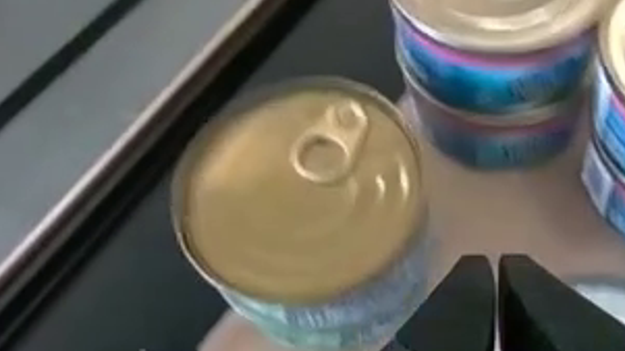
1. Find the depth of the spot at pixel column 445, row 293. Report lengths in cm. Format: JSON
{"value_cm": 8.7}
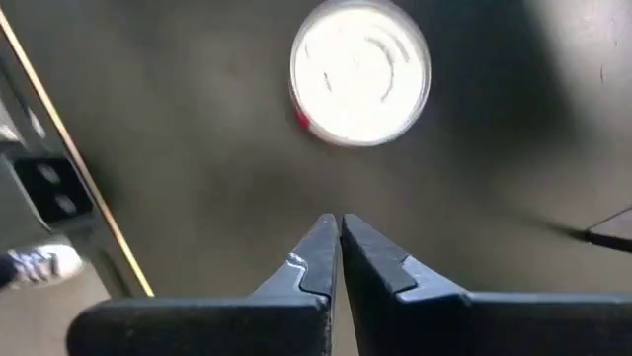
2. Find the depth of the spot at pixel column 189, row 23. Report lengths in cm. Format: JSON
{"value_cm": 21.0}
